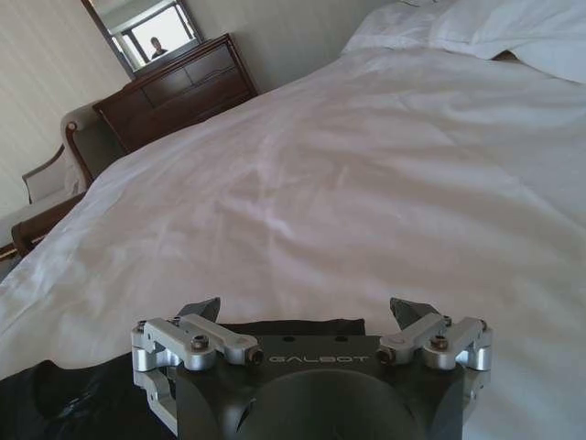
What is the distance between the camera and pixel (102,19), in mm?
about 2806 mm
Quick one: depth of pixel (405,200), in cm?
about 37.8 cm
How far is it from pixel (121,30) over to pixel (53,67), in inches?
about 26.8 in
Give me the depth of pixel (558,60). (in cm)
about 43.2 cm
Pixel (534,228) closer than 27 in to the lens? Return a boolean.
true
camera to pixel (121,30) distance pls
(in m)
about 2.849 m
